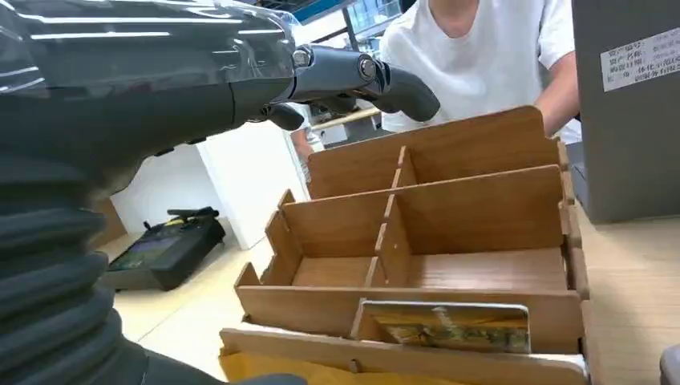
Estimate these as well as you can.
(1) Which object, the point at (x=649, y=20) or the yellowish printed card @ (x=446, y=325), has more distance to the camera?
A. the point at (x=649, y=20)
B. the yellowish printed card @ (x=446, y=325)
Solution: A
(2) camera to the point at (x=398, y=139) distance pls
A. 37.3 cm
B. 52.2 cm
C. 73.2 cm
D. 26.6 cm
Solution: D
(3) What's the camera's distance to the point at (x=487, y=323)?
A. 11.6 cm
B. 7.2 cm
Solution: A
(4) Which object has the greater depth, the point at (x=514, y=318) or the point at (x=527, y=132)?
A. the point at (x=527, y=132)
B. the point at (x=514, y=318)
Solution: A
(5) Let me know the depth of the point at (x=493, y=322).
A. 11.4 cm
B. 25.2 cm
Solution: A
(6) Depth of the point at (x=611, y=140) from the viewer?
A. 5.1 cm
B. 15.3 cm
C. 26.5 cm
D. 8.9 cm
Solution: C
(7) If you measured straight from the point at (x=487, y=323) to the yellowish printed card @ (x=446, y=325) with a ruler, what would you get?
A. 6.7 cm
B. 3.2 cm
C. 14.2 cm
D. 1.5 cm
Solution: D
